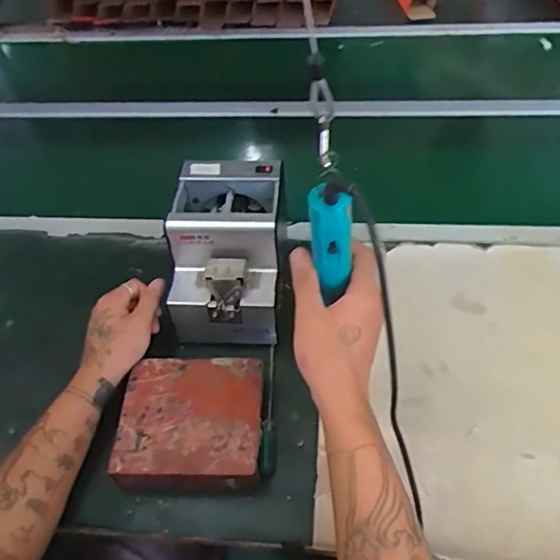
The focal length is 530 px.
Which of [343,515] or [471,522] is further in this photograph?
[471,522]

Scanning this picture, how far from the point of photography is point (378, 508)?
39.9 cm

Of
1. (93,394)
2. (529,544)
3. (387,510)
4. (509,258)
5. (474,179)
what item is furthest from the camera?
(474,179)

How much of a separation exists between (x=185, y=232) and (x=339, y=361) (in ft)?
0.81

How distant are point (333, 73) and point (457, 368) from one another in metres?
0.85

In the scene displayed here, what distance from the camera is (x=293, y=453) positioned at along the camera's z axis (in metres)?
0.56

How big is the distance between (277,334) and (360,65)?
2.740ft

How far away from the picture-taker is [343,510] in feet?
1.35

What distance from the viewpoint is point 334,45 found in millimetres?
1208

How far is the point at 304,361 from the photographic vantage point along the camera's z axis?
1.455 ft

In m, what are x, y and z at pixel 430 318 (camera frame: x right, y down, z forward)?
(0.186, 0.048, 0.659)

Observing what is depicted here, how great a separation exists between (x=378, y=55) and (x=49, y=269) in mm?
849

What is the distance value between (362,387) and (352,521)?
0.10 m

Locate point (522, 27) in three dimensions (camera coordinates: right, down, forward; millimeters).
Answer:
(568, -593, 1247)

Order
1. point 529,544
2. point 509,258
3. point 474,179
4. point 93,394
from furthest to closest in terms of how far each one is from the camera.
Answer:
point 474,179 > point 509,258 > point 93,394 > point 529,544

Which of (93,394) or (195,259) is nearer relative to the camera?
(93,394)

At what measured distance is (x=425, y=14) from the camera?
130.9cm

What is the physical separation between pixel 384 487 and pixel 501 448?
0.663ft

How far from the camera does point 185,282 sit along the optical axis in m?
0.61

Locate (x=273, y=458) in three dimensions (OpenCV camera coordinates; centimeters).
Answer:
(-0.7, 18.6, 55.4)

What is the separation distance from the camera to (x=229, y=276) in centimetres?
58.9

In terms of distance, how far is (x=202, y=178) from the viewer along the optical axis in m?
0.64

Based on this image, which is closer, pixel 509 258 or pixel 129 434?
pixel 129 434
